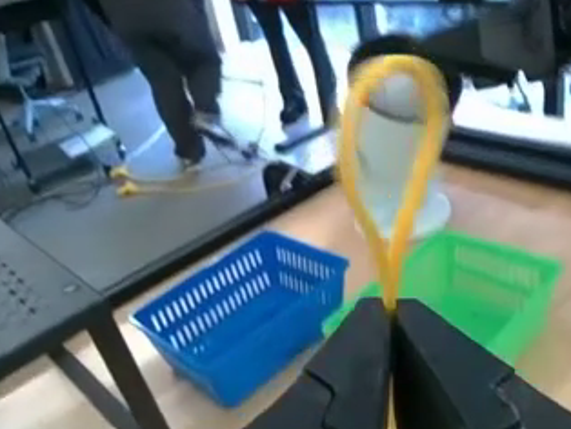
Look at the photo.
Question: From this photo, how wide is the blue basket?
Answer: The width across the blue basket works out to 154 millimetres.

Question: What's the camera's distance to the blue basket?
Answer: The scene depth at the blue basket is 525 millimetres.

